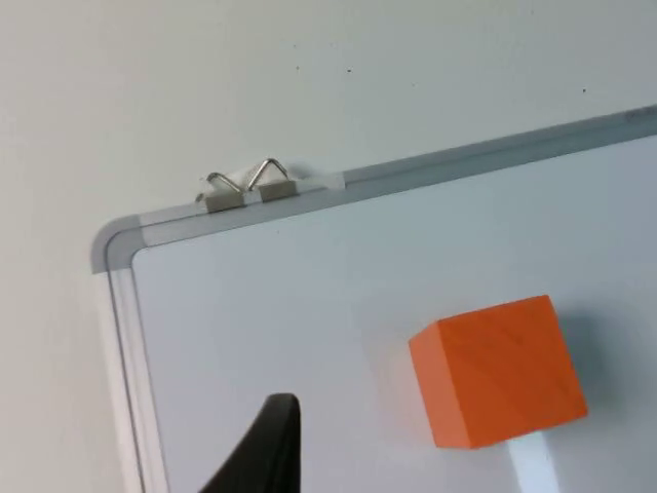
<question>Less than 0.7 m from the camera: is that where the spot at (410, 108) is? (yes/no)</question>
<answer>yes</answer>
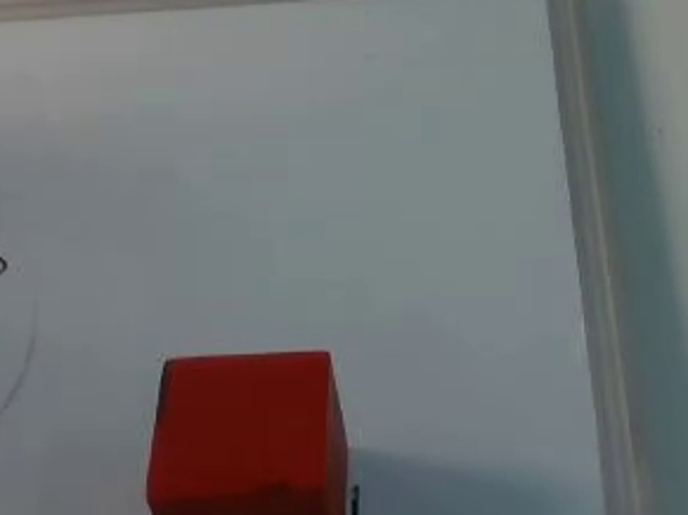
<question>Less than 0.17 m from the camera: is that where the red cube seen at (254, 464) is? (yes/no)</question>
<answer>no</answer>
